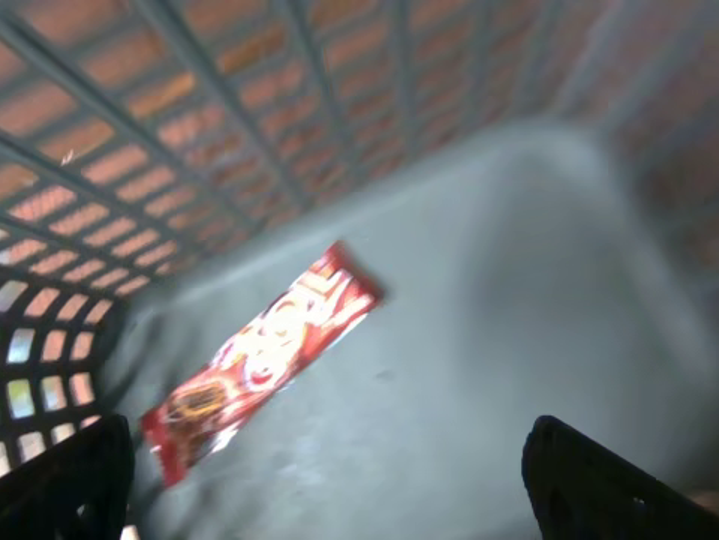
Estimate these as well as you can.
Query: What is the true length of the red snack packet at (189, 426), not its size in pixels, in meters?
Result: 0.168 meters
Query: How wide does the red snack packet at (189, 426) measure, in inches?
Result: 1.8 inches
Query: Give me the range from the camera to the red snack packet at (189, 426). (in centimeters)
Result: 29.3 centimeters
